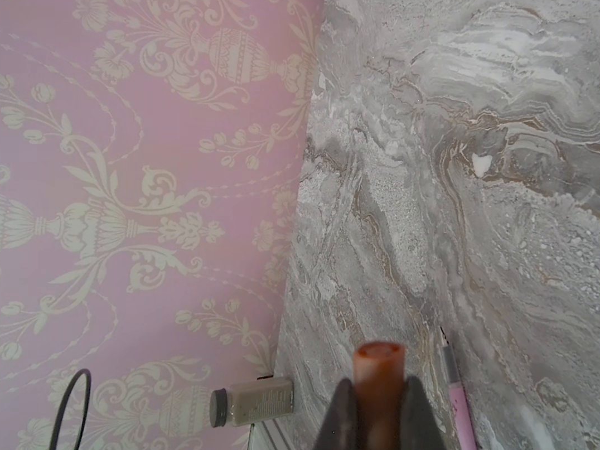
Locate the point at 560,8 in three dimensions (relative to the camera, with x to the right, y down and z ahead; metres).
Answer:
(0.181, -0.141, 0.221)

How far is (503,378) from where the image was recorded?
0.26 metres

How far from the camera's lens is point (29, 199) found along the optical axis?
577mm

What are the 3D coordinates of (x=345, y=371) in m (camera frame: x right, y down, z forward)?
(0.058, 0.160, 0.459)

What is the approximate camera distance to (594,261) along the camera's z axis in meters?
0.20

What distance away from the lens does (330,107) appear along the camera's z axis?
547 millimetres

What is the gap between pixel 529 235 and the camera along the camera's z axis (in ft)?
0.79

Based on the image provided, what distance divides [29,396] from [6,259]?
182 millimetres

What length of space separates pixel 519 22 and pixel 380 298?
277 millimetres

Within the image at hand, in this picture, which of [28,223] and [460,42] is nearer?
[460,42]

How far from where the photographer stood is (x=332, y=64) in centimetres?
54.8

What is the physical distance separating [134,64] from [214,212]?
0.23 m

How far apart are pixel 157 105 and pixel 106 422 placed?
17.86 inches

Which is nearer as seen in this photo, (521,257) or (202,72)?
(521,257)

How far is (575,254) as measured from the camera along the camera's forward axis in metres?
0.21

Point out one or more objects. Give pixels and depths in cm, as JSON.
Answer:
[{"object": "dark brown pen cap", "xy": [377, 381], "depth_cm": 8.7}, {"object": "pink pen", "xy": [466, 443], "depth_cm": 27.9}]

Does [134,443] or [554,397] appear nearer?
[554,397]

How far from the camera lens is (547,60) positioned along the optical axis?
22.9cm
